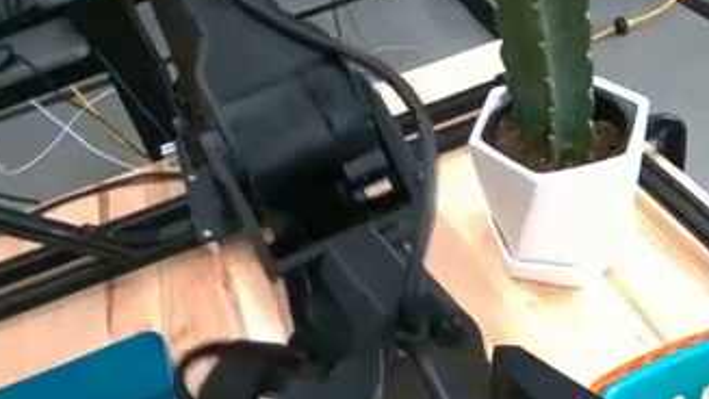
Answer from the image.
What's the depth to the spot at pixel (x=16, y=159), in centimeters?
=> 266.4
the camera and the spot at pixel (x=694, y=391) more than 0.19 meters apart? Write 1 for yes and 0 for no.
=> 1
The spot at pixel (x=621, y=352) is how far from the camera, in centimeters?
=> 55.3
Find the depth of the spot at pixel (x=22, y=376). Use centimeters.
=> 66.9
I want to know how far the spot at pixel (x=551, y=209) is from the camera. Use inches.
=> 21.6
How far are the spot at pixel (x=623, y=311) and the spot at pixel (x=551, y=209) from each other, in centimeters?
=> 11.9
